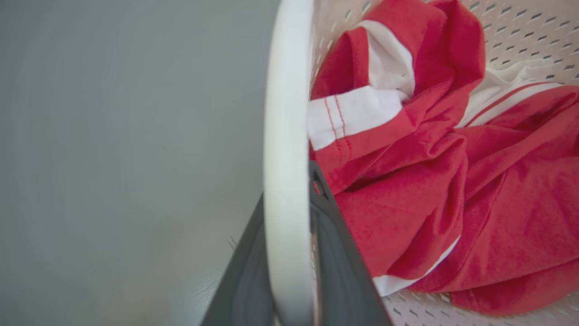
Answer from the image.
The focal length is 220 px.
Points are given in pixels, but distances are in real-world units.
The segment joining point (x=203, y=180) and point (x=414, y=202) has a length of 7.0 inches.
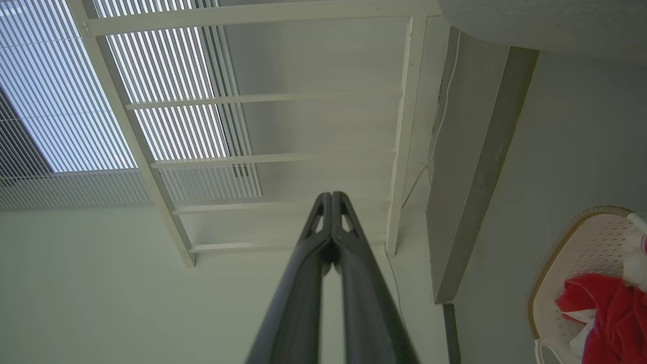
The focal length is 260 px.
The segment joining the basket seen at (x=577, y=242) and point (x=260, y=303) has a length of 39.5 inches.
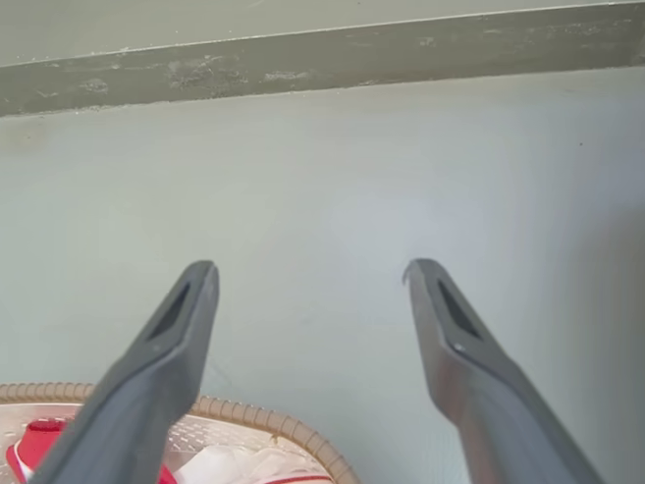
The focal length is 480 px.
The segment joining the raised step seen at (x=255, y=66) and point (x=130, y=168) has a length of 6.9 inches.
